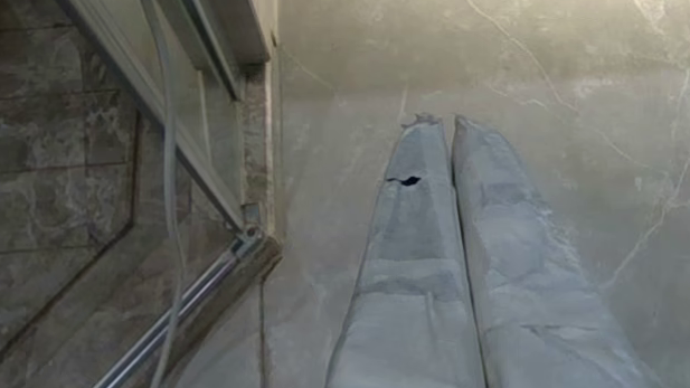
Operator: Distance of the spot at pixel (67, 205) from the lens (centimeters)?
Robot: 67.6 cm
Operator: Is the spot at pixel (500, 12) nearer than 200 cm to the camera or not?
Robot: yes
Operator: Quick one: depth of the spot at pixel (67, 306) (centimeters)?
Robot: 64.0 cm
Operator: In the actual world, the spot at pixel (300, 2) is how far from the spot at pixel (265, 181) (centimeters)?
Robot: 22.9 cm
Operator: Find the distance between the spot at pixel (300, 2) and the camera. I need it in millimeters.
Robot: 780 mm
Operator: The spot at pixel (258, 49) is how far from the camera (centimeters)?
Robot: 68.3 cm
